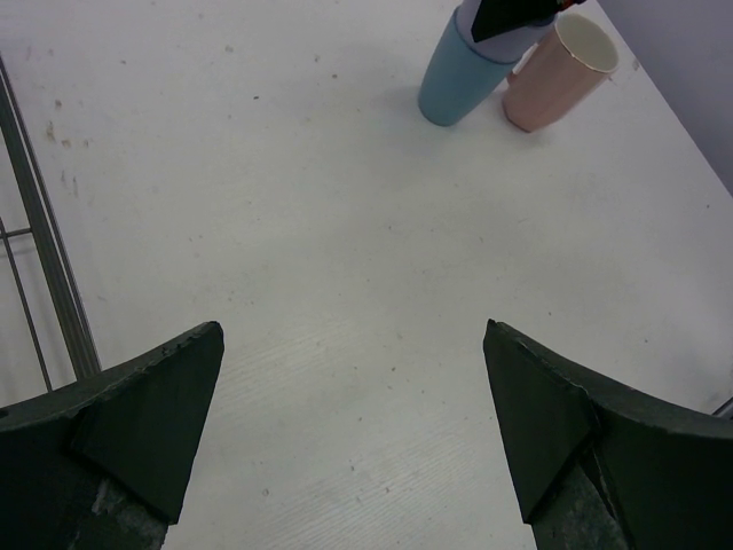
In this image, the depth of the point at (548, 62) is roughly 45.9 cm.
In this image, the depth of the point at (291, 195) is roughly 40.2 cm.
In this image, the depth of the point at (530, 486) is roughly 10.9 cm.
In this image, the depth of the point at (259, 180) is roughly 39.6 cm.
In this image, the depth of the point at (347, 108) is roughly 46.0 cm.
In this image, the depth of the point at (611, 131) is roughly 60.7 cm.
